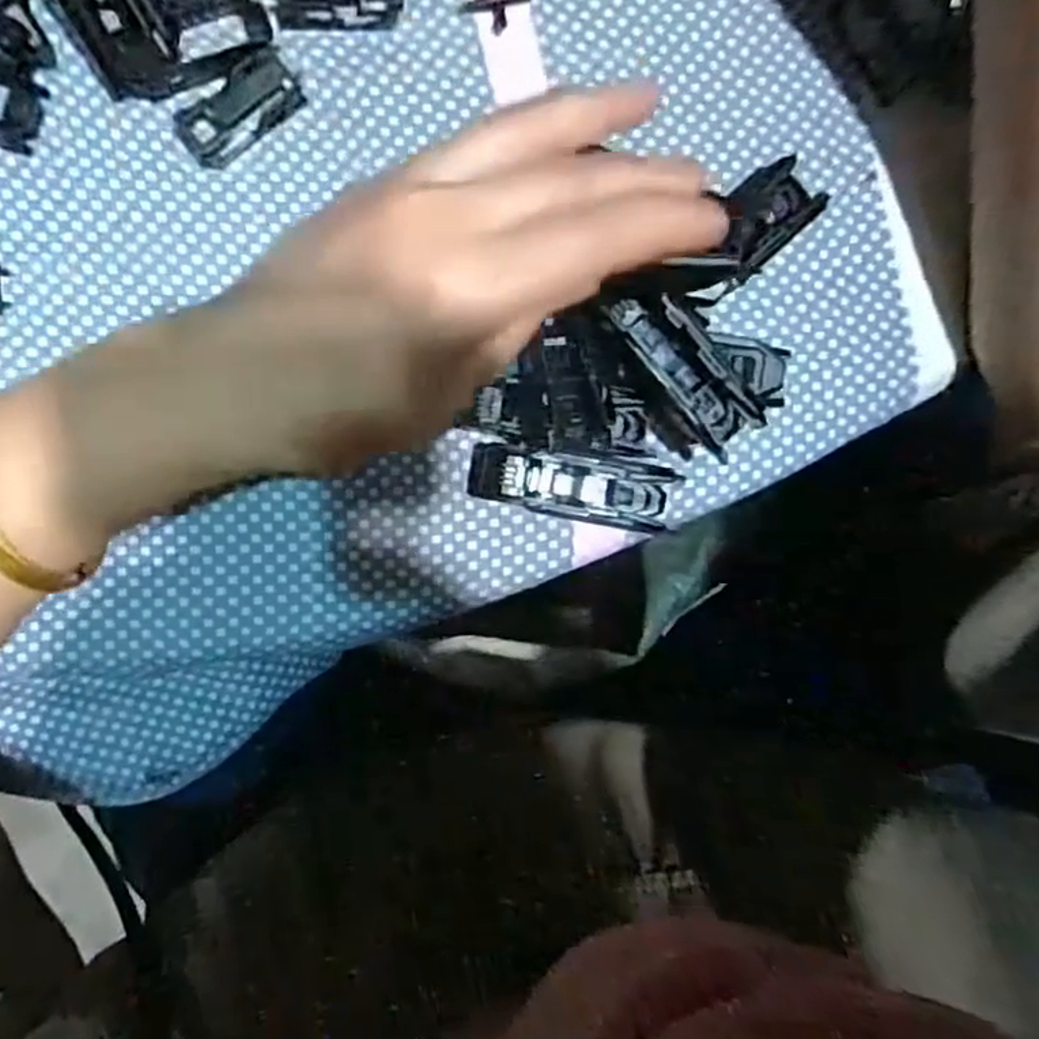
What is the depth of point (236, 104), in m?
0.263
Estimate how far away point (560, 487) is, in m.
0.267
